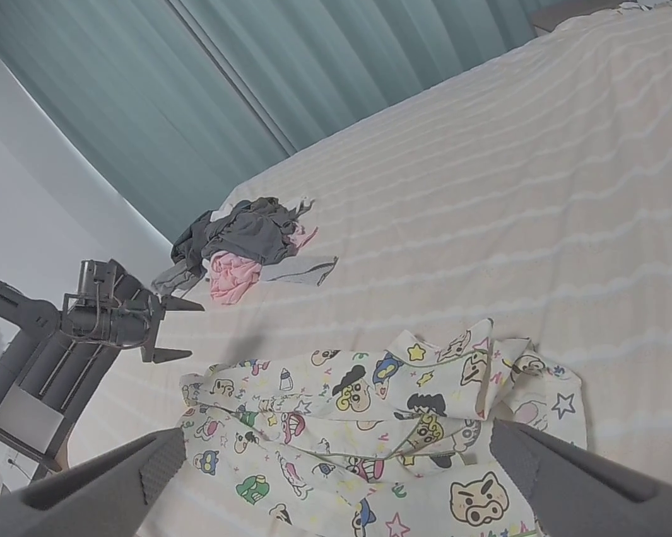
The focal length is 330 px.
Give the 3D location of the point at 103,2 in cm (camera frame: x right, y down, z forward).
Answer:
(-130.2, -150.2, 126.3)

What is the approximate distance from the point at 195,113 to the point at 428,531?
6.889ft

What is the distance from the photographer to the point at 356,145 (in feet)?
3.644

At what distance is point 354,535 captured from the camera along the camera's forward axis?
0.272 m

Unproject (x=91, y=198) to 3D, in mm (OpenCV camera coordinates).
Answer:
(-1941, -559, 2185)

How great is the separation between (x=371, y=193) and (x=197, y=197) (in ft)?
6.089

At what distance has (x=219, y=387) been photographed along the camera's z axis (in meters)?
0.512

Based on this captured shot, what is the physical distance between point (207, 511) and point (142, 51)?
7.037 feet

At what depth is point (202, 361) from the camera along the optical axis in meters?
0.675

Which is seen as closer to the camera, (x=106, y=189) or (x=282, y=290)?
(x=282, y=290)

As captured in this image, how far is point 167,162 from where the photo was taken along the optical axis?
2047 mm

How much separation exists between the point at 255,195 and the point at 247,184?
13.02 inches

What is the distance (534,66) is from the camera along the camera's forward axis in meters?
0.692

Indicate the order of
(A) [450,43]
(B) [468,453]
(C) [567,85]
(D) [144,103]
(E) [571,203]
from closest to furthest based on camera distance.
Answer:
(B) [468,453] < (E) [571,203] < (C) [567,85] < (A) [450,43] < (D) [144,103]

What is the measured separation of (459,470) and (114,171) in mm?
2857

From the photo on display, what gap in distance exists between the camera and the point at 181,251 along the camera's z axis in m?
1.025

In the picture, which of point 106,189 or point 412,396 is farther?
point 106,189

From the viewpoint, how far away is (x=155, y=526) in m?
0.413

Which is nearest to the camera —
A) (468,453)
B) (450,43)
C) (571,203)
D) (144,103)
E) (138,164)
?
(468,453)

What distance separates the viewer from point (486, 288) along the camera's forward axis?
400mm

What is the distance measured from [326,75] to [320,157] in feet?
1.771

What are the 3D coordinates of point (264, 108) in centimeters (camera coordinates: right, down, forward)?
(-38.7, -86.8, 164.1)
